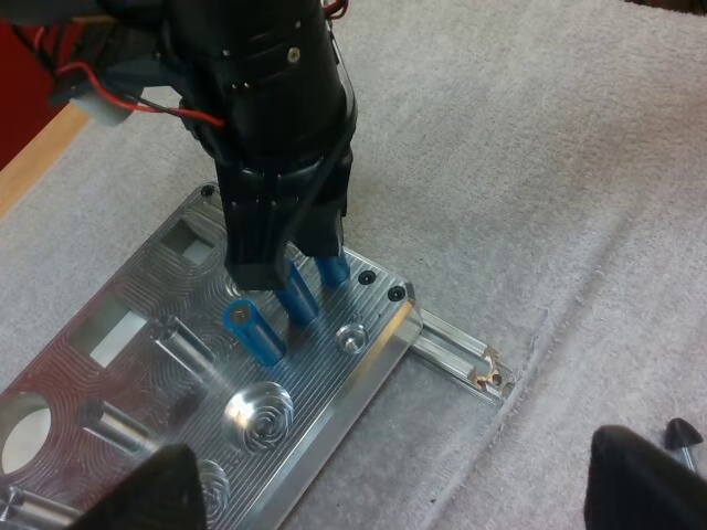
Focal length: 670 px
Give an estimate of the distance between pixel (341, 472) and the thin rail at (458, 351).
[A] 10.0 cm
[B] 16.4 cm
[A] 10.0 cm
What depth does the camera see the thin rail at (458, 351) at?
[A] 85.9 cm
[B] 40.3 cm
[B] 40.3 cm
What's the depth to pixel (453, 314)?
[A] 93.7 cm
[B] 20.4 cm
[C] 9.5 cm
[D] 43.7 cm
[D] 43.7 cm
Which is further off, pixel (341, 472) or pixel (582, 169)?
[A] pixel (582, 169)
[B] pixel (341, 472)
[A] pixel (582, 169)
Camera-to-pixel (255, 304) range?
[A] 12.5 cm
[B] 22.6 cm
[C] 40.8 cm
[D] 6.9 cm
[C] 40.8 cm
